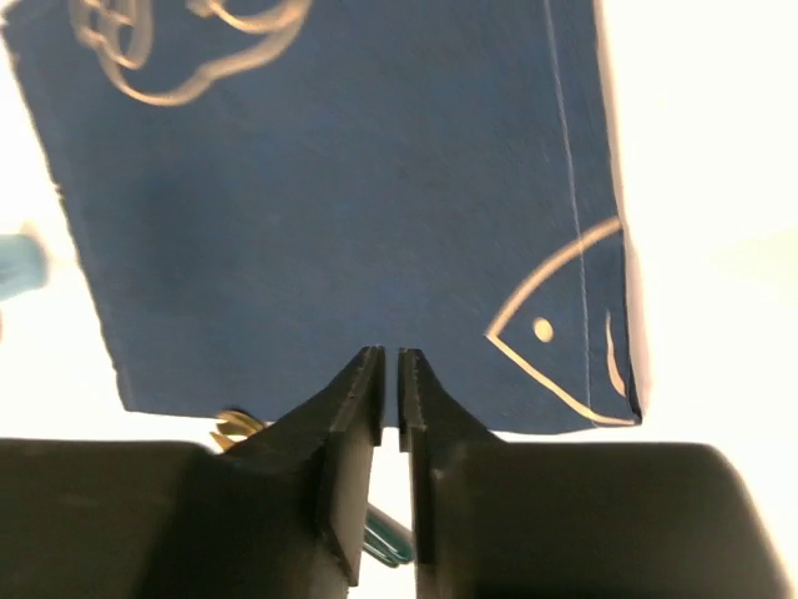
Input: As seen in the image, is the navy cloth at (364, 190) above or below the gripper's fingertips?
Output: above
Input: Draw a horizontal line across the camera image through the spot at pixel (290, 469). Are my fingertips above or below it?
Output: above
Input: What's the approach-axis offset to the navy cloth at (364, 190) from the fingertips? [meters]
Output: 0.147
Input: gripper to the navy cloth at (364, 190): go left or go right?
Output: left
